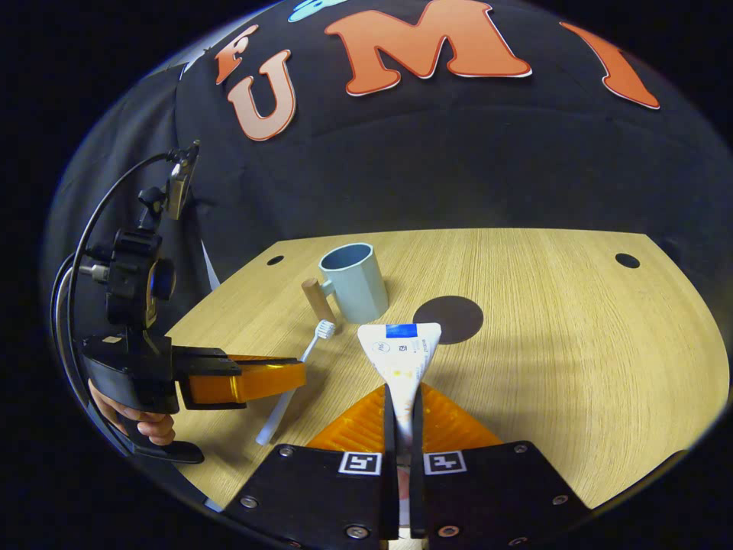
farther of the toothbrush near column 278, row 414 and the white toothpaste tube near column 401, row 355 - the toothbrush
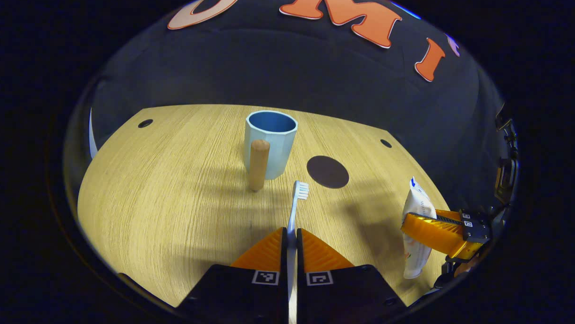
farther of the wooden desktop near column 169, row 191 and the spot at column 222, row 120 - the spot at column 222, row 120
